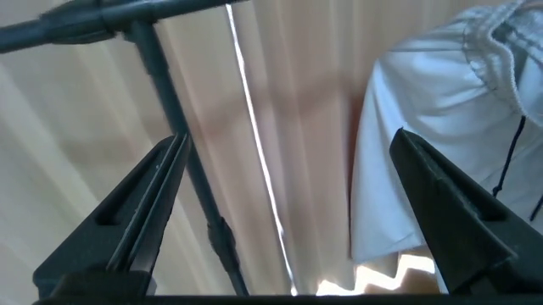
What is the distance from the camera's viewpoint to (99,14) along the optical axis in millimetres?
234

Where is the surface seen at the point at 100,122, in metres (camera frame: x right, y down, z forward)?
(-0.302, -0.052, 0.495)

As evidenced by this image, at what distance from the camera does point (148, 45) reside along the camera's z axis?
246 millimetres

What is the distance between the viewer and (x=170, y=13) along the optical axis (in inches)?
9.67

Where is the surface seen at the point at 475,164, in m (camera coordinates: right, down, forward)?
(0.311, 0.021, 0.415)

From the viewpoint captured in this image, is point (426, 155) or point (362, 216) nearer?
point (426, 155)

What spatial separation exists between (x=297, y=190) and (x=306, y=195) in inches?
1.33

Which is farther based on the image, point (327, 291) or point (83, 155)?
point (327, 291)

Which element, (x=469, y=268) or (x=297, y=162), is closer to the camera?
(x=469, y=268)

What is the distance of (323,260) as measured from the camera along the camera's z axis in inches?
34.12

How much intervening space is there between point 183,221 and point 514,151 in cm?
62.6

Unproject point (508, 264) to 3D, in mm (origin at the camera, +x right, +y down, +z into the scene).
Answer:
(75, 36, 86)

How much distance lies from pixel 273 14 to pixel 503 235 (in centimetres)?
44.5

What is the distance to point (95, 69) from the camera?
44.6cm

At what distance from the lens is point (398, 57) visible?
16.42 inches

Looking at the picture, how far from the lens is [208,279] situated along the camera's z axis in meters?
0.811

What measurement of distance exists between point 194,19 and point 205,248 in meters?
0.559

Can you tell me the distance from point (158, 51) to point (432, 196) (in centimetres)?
24.4

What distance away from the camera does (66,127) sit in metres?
0.491

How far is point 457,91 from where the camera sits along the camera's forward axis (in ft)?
1.246

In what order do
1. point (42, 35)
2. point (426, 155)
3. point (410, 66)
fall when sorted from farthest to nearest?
1. point (410, 66)
2. point (42, 35)
3. point (426, 155)

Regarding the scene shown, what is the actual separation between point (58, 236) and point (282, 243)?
1.775 feet

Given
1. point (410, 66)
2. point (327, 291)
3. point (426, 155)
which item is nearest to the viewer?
point (426, 155)
